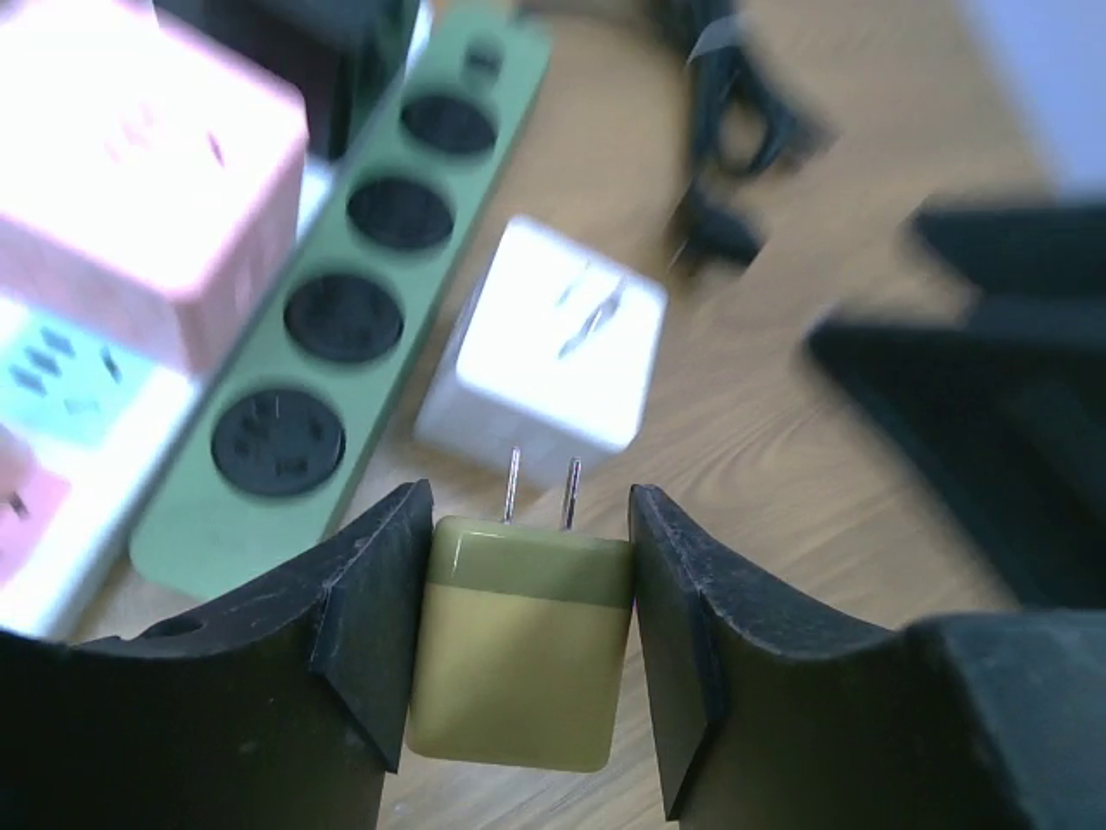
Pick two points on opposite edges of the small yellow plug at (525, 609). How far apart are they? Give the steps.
Real span ≈ 3.9 cm
Edges: (424, 597), (628, 623)
Span in pixels = √((628 − 424)² + (623 − 597)²) = 206 px
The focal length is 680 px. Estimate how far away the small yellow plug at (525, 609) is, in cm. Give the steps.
Distance = focal length × real span ÷ span in pixels = 680 × 3.9 ÷ 206 = 12.9 cm
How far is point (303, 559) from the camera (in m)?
0.10
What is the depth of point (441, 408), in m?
0.22
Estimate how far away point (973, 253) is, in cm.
18.2
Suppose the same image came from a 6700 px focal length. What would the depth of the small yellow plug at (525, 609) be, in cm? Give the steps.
Distance = focal length × real span ÷ span in pixels = 6700 × 3.9 ÷ 206 = 126.8 cm
